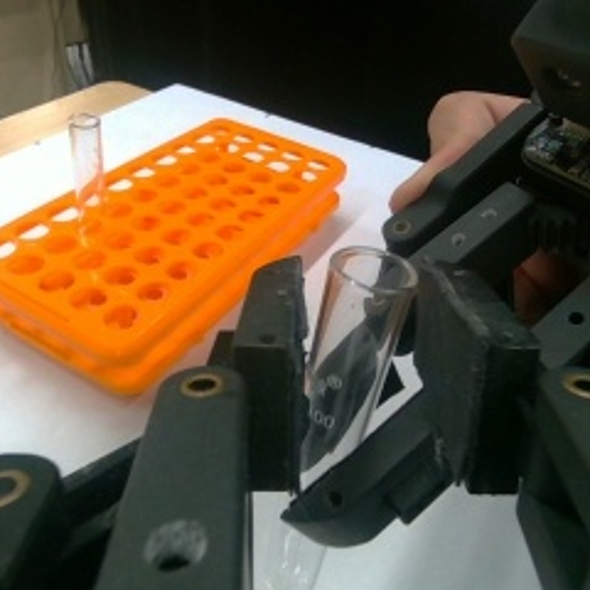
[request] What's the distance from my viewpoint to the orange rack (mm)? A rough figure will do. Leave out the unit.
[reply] 282
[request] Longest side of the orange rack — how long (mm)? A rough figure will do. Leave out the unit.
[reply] 241
